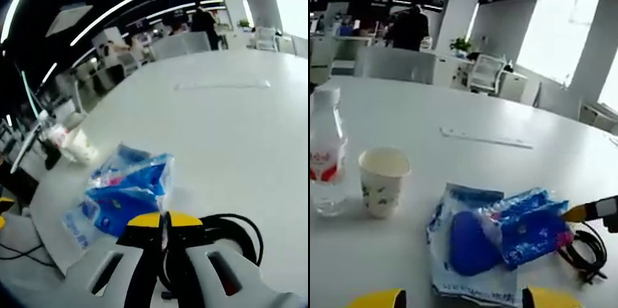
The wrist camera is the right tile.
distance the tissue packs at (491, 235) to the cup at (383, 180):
0.163 m
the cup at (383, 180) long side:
0.095 m
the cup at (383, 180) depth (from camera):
0.273 m
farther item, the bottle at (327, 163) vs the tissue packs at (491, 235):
the tissue packs
